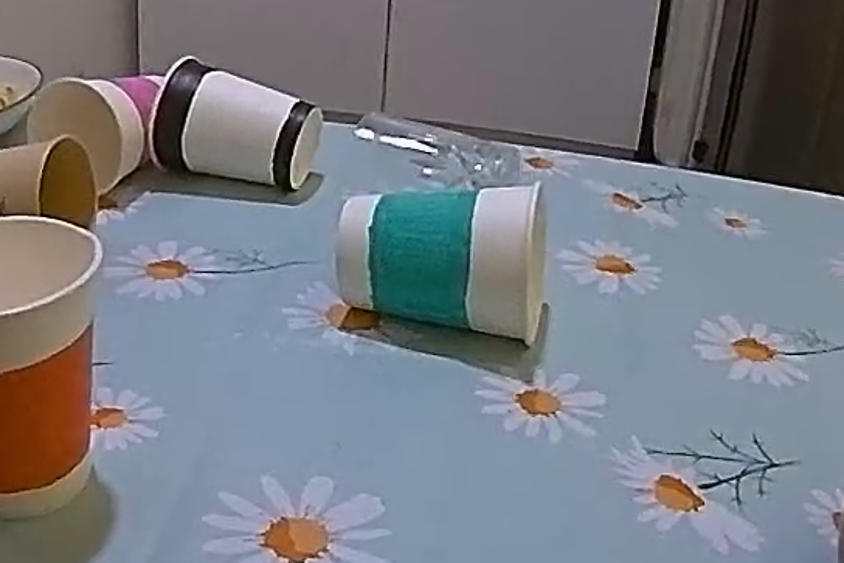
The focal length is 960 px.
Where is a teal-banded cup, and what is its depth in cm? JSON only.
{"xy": [441, 262], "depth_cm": 42.4}
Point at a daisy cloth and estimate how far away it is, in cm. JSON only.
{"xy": [352, 422], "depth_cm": 39.4}
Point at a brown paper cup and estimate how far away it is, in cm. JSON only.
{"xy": [6, 182], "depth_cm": 45.7}
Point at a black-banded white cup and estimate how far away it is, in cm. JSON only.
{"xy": [236, 123], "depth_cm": 56.3}
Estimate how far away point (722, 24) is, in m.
1.353
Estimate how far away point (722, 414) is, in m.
0.407
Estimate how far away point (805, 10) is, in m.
1.114
